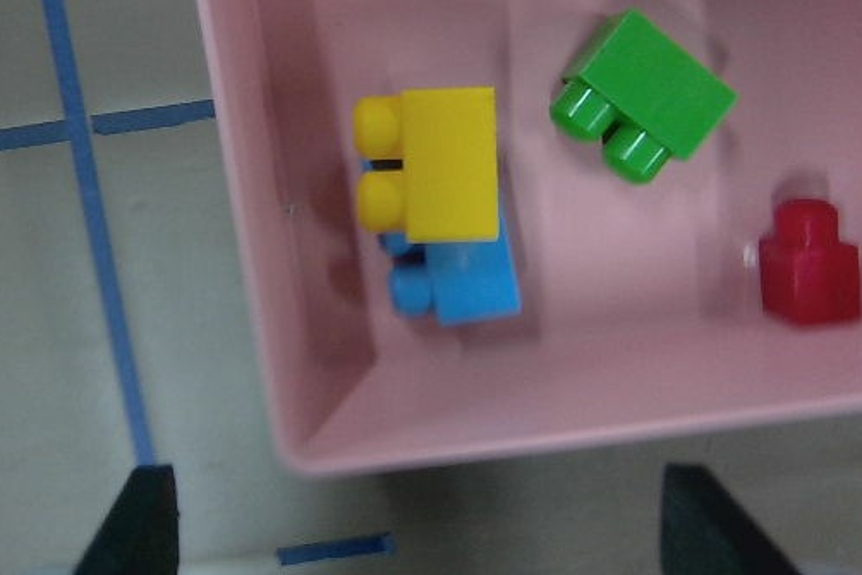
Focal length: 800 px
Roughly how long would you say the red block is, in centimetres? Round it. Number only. 6
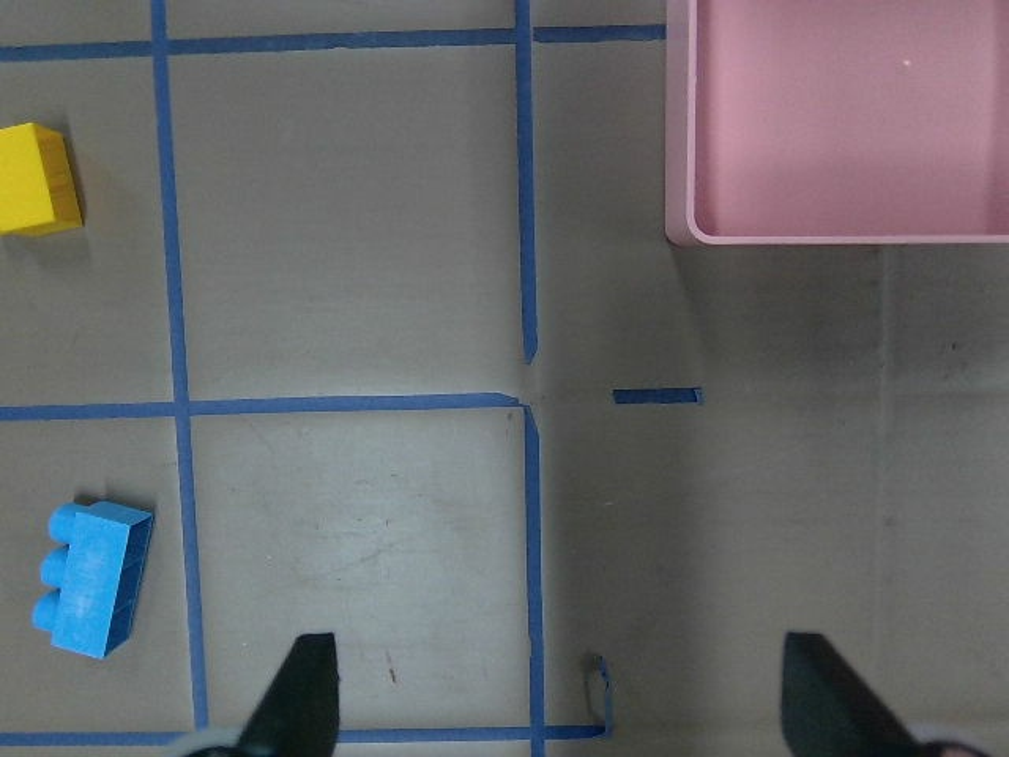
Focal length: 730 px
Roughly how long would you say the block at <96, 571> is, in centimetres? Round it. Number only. 10
